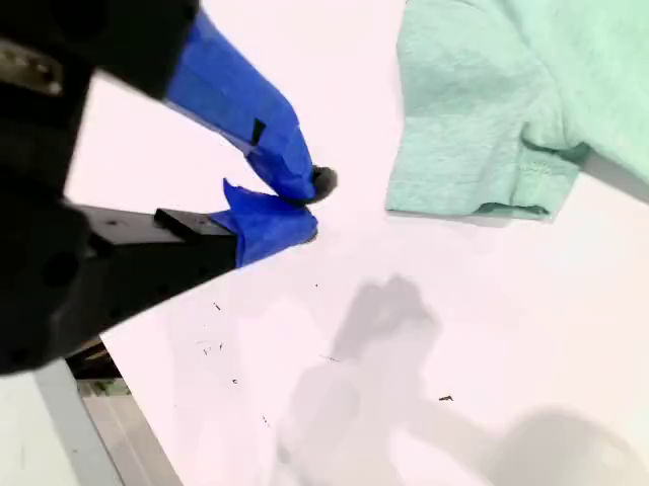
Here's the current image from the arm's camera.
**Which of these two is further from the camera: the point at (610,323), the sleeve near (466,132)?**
sleeve near (466,132)

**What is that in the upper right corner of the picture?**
It's a piece of clothing, with what looks like a short sleeve.

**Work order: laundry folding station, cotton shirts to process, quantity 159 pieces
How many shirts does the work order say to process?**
159 pieces

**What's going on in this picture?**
A black robotic gripper with blue-covered fingertips hovers over a white surface, near a piece of light green clothing.

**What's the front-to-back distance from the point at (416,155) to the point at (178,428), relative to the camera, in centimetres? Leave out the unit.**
6

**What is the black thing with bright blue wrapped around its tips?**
It's a robotic gripper.

